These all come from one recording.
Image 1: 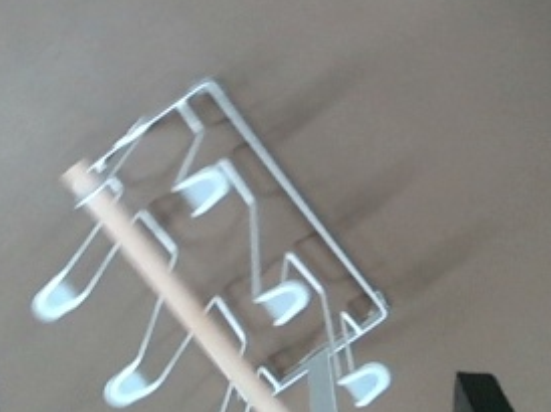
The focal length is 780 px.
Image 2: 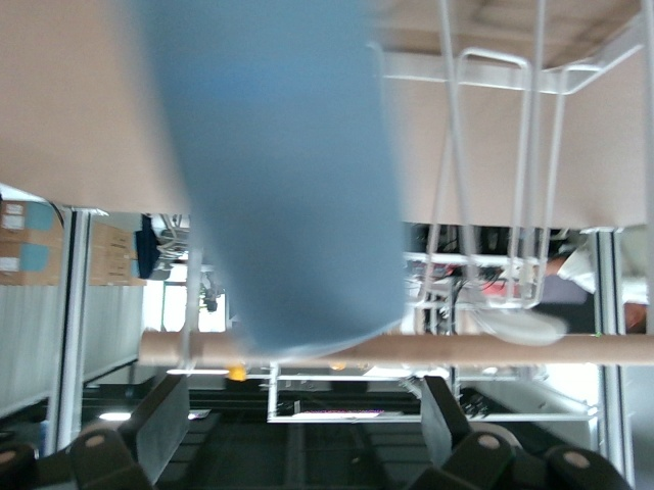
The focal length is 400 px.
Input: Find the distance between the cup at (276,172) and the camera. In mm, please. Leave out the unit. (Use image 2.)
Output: 141
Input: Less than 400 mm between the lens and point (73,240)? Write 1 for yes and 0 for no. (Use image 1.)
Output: 0
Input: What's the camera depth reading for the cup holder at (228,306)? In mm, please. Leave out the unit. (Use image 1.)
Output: 624
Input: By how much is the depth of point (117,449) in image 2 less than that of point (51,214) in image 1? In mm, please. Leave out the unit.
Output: 504
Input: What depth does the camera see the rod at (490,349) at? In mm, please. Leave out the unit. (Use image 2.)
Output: 166
